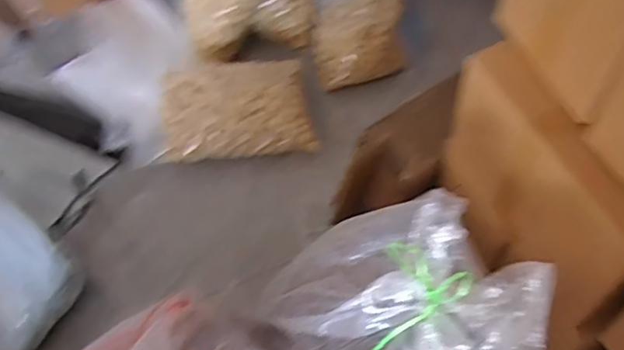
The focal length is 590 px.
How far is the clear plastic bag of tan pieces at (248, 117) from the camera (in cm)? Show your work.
Endpoints: (160, 115), (307, 103)
Actual span ≈ 37.3 cm
Span in pixels = √((307 - 160)² + (115 - 103)²) = 147 px
Depth = focal length · actual span / span in pixels = 590 · 37.3 / 147 = 149.7 cm
